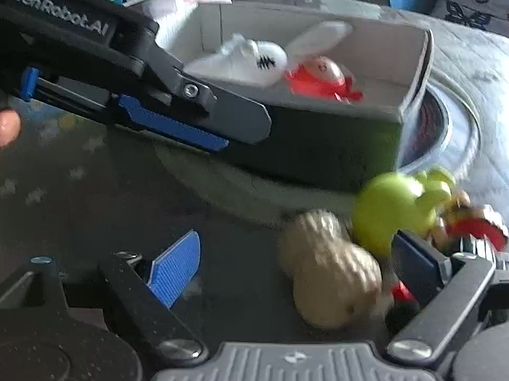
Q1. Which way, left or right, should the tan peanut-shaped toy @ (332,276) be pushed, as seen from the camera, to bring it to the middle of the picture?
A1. Left.

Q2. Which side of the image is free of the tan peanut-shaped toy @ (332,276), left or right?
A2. Left.

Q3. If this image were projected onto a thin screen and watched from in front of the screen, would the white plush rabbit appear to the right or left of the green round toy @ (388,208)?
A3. Left.

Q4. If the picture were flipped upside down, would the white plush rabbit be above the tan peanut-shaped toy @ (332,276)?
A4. No.

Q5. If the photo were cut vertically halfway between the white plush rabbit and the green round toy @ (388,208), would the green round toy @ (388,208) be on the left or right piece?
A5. Right.

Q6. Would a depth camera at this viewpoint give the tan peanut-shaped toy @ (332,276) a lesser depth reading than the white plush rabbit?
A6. Yes.

